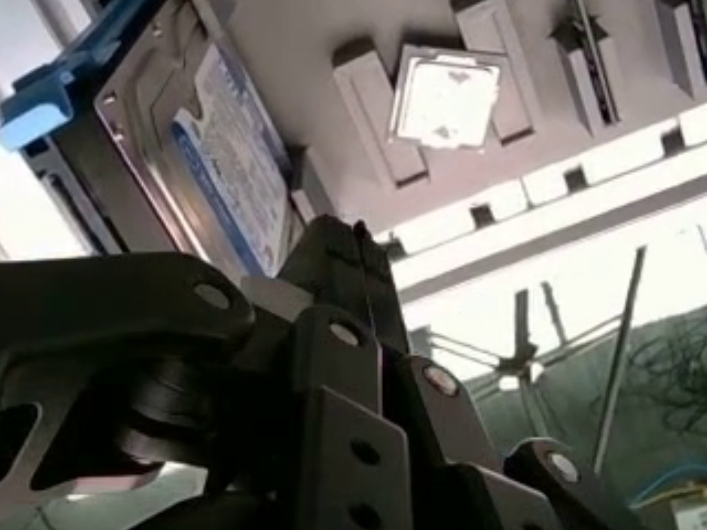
<question>camera to the disk near (x=191, y=129) distance pls</question>
<answer>About 242 millimetres</answer>
<question>depth from camera for point (x=522, y=356)</question>
<answer>About 1406 millimetres</answer>
<question>What's the depth of point (x=699, y=87) in this frame?</question>
<answer>About 322 millimetres</answer>
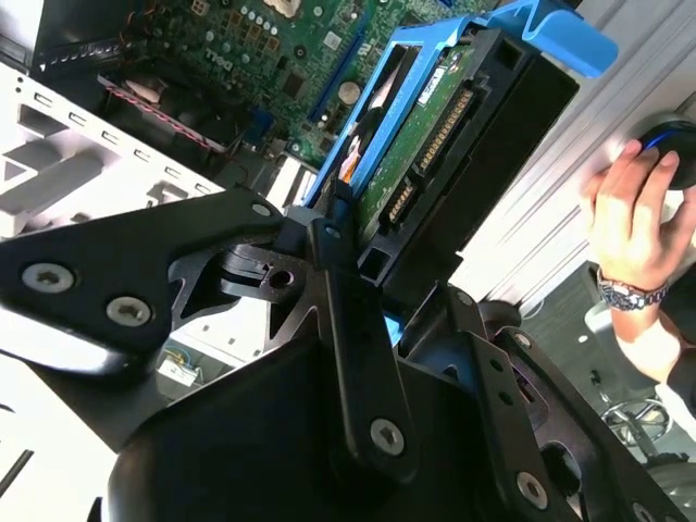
<question>camera to point (x=69, y=380) distance pls</question>
<answer>About 65 millimetres</answer>
<question>depth from camera for the disk near (x=458, y=131)</question>
<answer>About 115 millimetres</answer>
<question>What's the depth of point (x=465, y=300) in this frame?</question>
<answer>About 127 millimetres</answer>
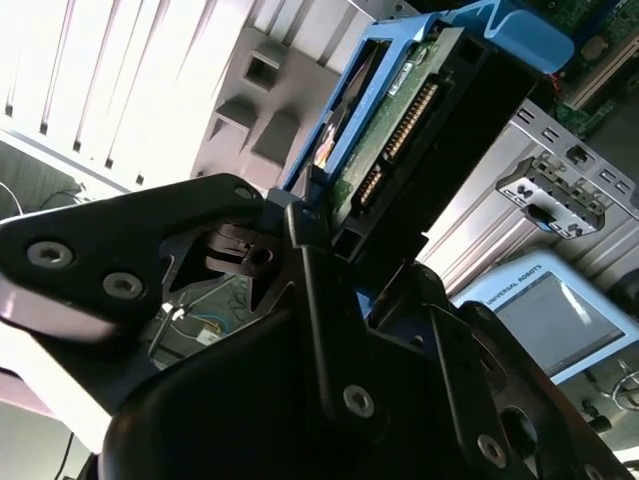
<question>camera to point (x=150, y=93) distance pls</question>
<answer>About 427 millimetres</answer>
<question>depth from camera for the disk near (x=399, y=120)</question>
<answer>About 116 millimetres</answer>
<question>What's the depth of point (x=158, y=143) in this frame?</question>
<answer>About 457 millimetres</answer>
